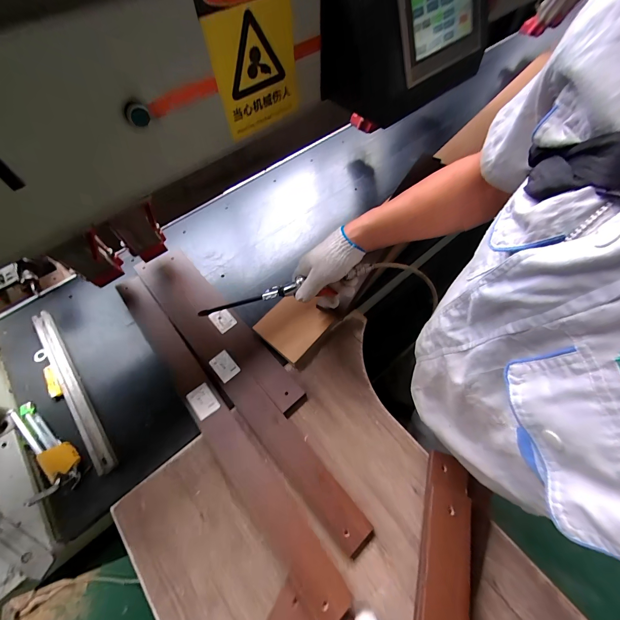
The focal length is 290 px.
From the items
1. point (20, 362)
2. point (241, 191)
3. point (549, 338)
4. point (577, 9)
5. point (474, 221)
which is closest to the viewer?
point (549, 338)

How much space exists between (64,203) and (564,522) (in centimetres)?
69.5

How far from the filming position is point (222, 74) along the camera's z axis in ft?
1.82

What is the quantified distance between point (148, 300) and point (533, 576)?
0.87 metres

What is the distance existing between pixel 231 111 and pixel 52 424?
657 mm

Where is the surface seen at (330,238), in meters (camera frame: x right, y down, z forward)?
(0.031, -0.111, 0.454)

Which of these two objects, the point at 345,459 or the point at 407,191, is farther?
the point at 345,459

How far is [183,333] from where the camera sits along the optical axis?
642 mm

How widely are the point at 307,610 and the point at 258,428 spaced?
262mm

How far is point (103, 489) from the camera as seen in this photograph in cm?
51.2

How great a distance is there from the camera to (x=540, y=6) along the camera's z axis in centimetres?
103.5

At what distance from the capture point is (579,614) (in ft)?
1.38

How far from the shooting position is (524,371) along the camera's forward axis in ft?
0.76

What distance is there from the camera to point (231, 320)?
2.115 ft

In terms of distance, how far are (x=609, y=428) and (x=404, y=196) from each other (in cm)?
35.5

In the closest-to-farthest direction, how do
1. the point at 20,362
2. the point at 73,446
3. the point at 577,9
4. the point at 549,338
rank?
the point at 549,338 → the point at 73,446 → the point at 20,362 → the point at 577,9

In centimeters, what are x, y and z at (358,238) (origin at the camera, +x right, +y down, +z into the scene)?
(7.3, -10.8, 44.0)

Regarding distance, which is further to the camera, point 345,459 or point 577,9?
point 577,9

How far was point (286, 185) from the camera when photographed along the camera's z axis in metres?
0.85

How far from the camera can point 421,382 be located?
0.46 metres

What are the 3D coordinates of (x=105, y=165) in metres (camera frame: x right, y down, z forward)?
(-0.312, -0.220, 0.444)

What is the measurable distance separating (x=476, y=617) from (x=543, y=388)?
445mm

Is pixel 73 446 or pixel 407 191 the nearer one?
pixel 407 191
